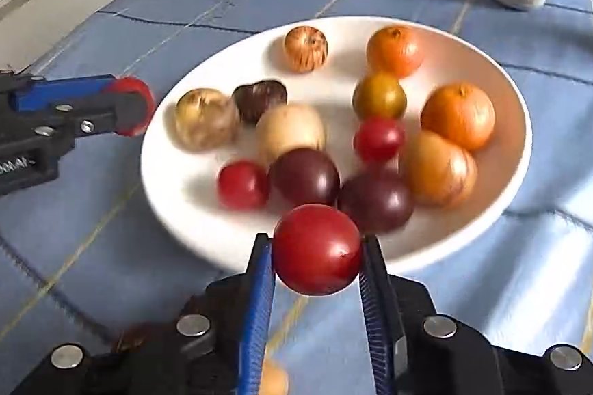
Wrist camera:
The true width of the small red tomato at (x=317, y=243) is 25 millimetres.
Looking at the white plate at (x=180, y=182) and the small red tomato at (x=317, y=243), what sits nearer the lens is the small red tomato.
